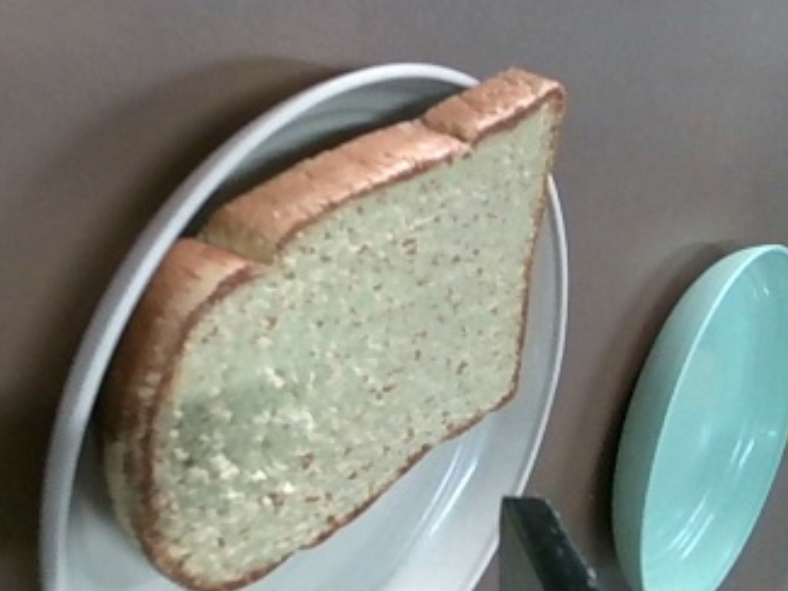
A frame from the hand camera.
[request] To grab the bread slice at column 338, row 333, do I steer left or right?
[reply] right
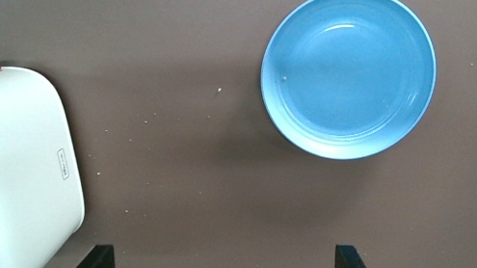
[request] To grab the white toaster at column 7, row 174, do I steer left or right?
[reply] left
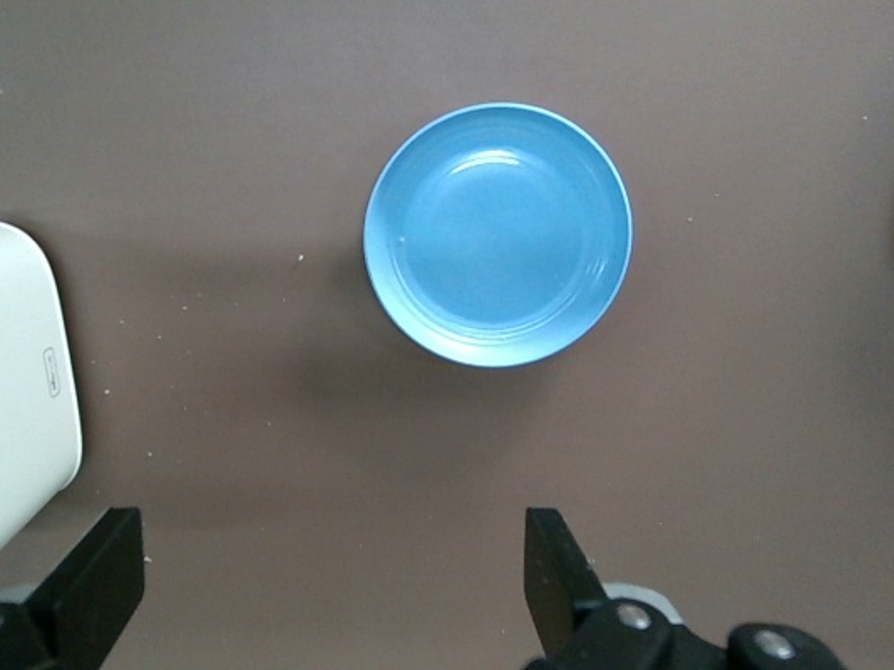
[request] To grab the blue plate at column 499, row 233, do I steer left or right?
[reply] right
